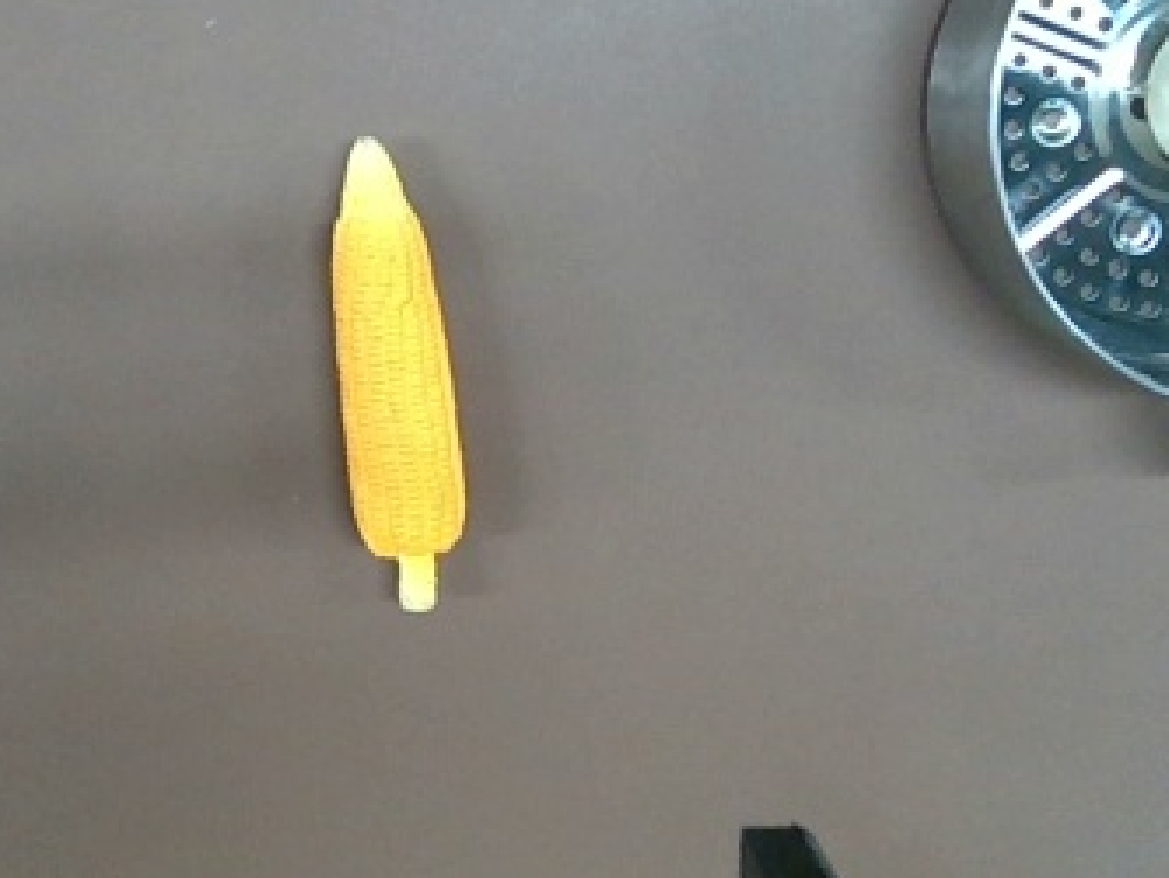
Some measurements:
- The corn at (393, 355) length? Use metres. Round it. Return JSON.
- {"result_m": 0.21}
